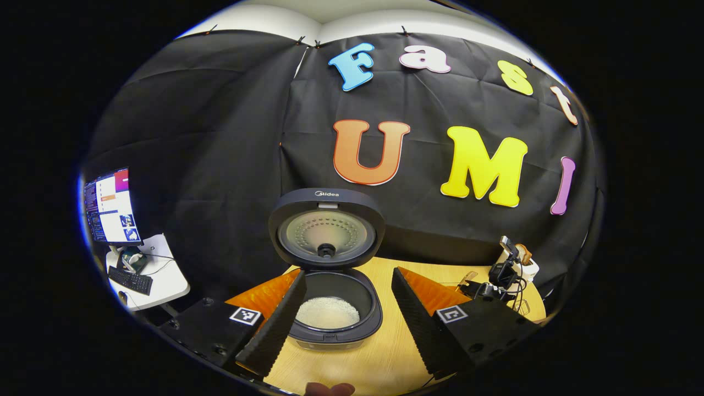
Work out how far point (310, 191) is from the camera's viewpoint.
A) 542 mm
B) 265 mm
B)
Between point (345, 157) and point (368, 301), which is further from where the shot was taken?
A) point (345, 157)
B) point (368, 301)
A)
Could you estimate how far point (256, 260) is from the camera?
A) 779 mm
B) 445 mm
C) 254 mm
A)
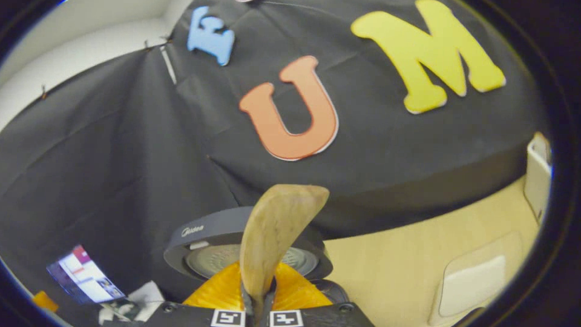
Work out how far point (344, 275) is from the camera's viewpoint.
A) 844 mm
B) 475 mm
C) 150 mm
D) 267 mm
B)
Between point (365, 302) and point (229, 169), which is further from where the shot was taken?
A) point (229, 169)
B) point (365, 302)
A)
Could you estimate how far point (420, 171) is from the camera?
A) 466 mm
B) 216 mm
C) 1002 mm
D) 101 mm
A)
